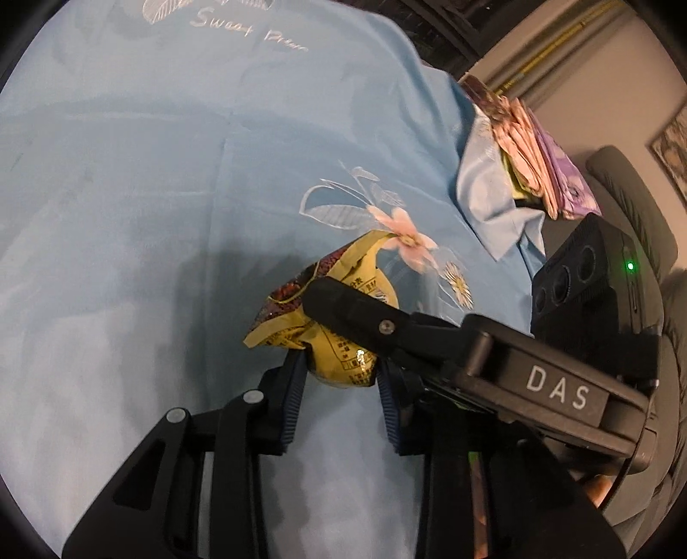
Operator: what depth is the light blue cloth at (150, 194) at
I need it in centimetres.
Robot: It's 16.2 cm away.
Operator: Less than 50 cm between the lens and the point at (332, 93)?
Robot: Yes
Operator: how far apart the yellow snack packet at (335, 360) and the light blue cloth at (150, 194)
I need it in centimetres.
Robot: roughly 19.4 cm
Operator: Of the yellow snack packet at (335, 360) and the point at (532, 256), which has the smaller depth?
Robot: It looks like the yellow snack packet at (335, 360) is nearer.
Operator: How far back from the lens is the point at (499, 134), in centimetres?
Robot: Roughly 48.4 cm from the viewpoint.
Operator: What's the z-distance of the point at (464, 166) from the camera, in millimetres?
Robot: The depth is 464 mm.
